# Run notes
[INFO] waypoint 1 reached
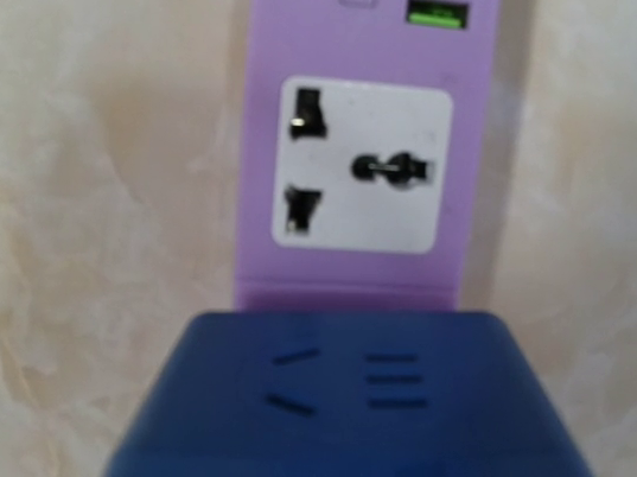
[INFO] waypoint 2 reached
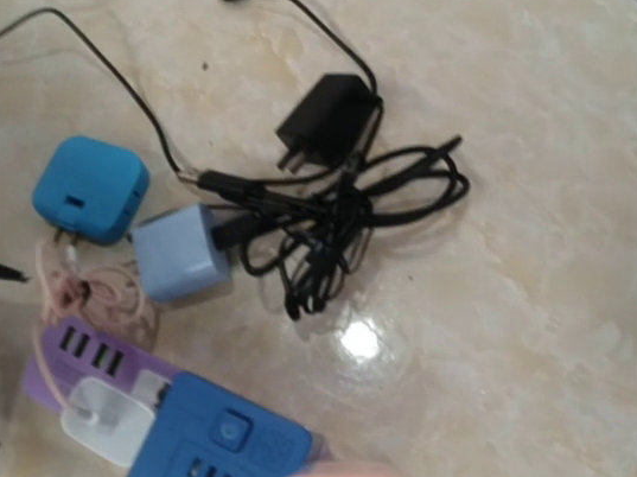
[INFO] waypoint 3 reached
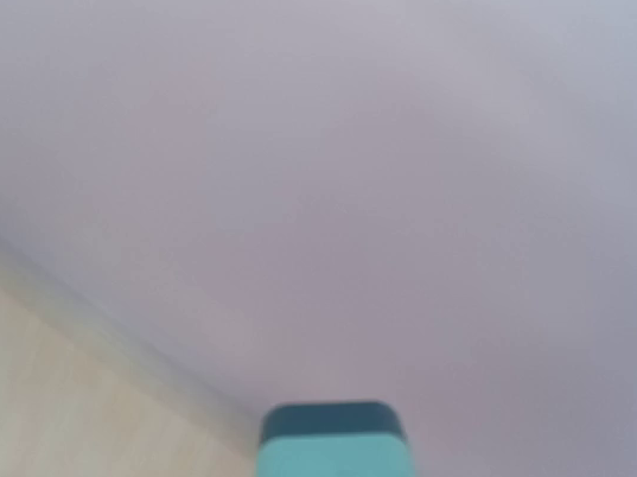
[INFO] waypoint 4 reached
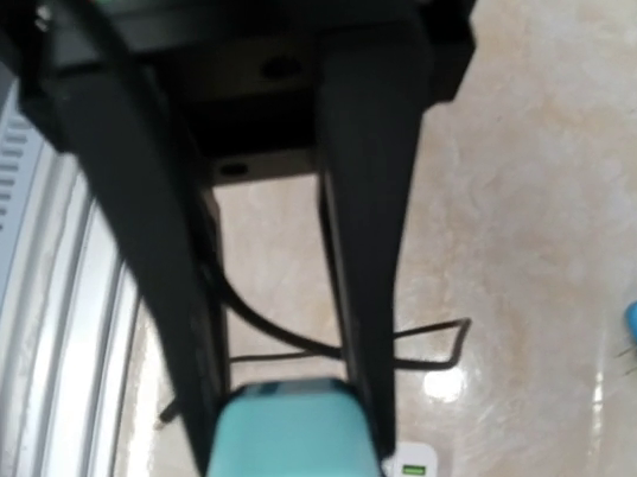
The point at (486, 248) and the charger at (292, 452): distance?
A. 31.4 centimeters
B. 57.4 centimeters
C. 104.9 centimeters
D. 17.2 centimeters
A
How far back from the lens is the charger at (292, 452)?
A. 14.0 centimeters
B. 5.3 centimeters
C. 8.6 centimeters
C
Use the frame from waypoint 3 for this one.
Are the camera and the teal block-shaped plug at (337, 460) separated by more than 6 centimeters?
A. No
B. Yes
B
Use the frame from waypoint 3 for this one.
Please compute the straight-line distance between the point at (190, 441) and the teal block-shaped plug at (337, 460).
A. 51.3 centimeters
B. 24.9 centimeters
A
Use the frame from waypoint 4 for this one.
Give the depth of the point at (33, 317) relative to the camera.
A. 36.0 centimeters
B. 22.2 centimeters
A
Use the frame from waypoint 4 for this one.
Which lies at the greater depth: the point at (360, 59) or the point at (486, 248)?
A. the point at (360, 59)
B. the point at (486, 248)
B
